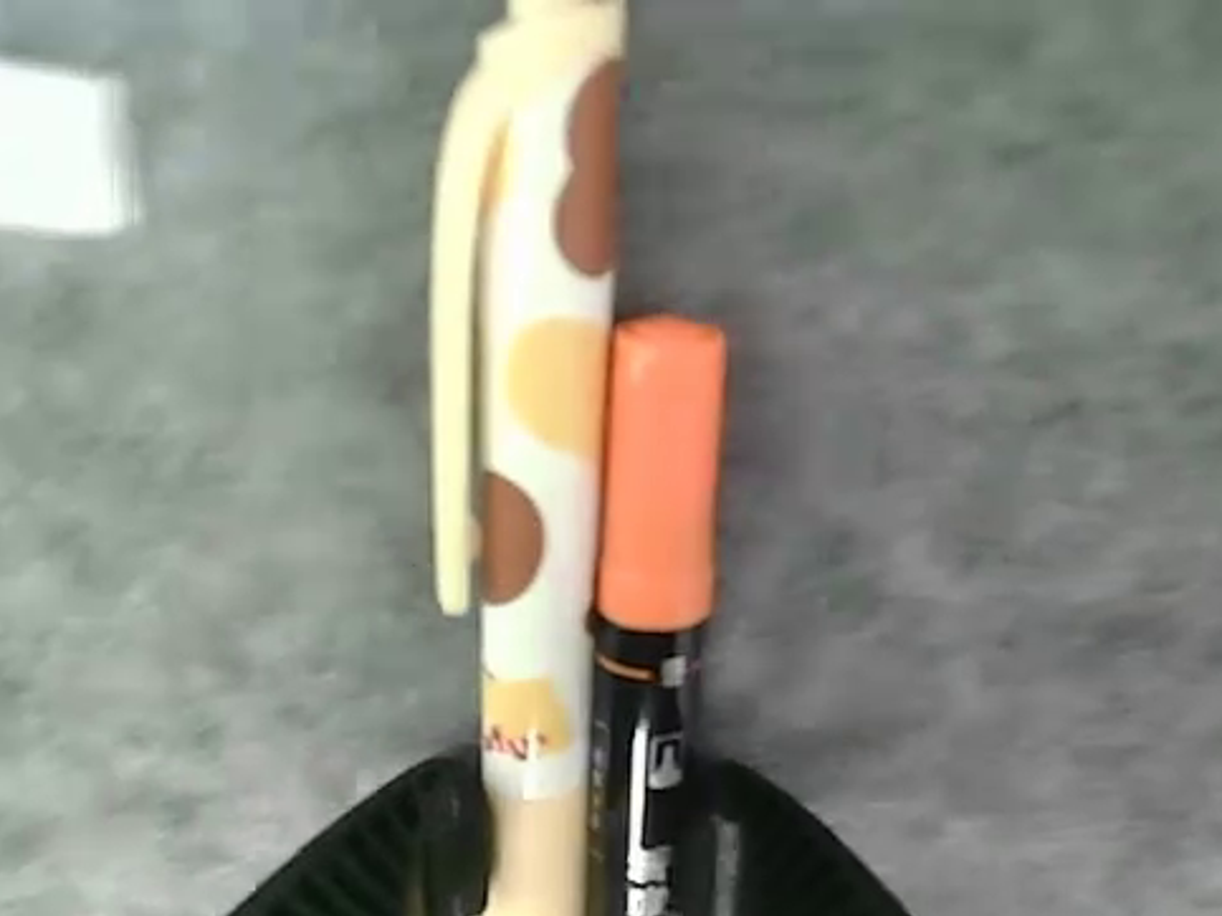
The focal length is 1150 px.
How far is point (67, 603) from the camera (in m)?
0.150
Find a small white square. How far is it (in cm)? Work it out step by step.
Position in the image: (26, 142)
Edge pixels: (27, 61), (27, 234)
Apparent size = 234 - 61 = 173 px
True size ≈ 1.8 cm
Distance from the camera = focal length × true size / apparent size = 1150 × 1.8 / 173 = 12.0 cm
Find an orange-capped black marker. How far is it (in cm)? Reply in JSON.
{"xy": [651, 636], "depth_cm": 11.9}
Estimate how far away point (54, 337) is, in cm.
13.6
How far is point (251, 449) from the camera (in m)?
0.140
